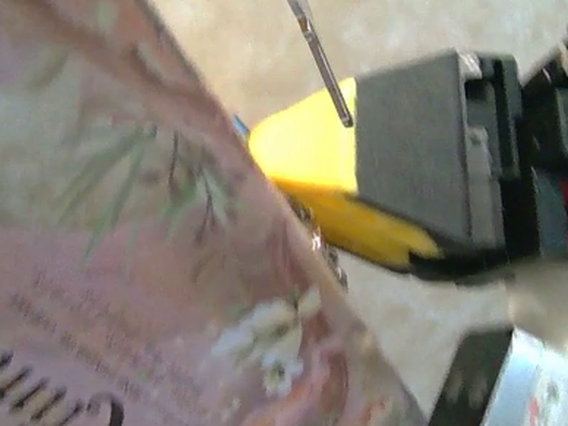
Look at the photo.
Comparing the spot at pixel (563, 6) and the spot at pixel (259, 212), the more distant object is the spot at pixel (563, 6).
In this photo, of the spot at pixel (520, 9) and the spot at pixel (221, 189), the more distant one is the spot at pixel (520, 9).
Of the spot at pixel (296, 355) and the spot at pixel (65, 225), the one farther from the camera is the spot at pixel (296, 355).
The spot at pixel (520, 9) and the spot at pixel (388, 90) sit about 226 millimetres from each other.
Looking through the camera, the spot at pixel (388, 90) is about 167 millimetres away.
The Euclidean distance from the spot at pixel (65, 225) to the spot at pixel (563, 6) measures 362 millimetres.
